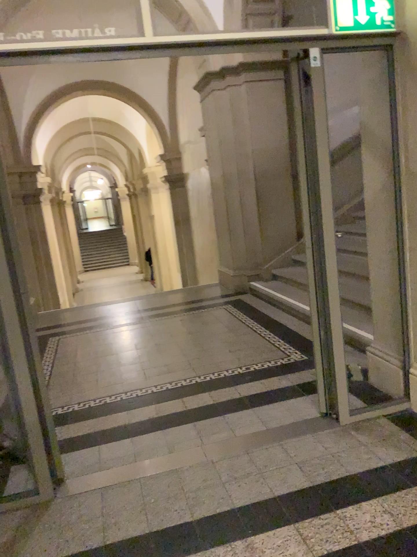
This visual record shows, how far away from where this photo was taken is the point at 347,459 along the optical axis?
238 cm

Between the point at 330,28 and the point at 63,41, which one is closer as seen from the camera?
the point at 63,41

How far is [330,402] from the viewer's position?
2.83 meters

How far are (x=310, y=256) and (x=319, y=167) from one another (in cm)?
51

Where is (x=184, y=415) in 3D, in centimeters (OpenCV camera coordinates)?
(-15, 95, 308)

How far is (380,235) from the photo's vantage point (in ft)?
9.52

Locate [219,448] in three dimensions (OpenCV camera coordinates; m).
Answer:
(0.07, 1.00, 2.64)

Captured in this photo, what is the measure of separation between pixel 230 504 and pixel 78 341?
10.6 feet

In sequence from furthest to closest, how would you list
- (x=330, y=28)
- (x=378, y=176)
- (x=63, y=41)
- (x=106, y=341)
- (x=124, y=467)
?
(x=106, y=341) > (x=378, y=176) > (x=124, y=467) > (x=330, y=28) > (x=63, y=41)

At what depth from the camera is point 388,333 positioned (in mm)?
2990

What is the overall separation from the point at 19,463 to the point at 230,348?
221 centimetres

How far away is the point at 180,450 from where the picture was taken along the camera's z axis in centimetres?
267

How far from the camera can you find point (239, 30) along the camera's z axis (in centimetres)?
230

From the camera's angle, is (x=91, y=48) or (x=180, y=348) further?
(x=180, y=348)

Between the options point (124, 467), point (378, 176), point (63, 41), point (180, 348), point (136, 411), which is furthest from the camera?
point (180, 348)

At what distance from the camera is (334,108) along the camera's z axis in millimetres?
3082

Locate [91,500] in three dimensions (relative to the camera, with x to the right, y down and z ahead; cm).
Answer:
(-58, 114, 232)

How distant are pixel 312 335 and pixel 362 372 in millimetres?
735

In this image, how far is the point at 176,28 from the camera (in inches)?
88.0

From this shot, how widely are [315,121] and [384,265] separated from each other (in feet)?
3.41

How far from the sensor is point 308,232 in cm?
271

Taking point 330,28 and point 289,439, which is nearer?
point 330,28

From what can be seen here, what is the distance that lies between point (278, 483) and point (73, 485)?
1.08 meters
